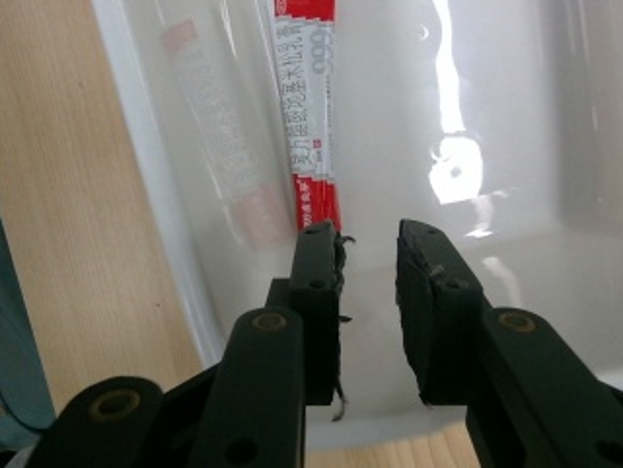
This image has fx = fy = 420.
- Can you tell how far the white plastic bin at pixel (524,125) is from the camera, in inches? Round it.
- 8in
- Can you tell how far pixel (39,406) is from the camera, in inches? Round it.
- 14in
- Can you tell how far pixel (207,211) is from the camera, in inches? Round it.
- 9in
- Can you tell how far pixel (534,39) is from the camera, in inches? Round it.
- 8in
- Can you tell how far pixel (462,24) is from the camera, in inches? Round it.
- 8in
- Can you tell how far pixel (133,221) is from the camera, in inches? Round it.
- 9in
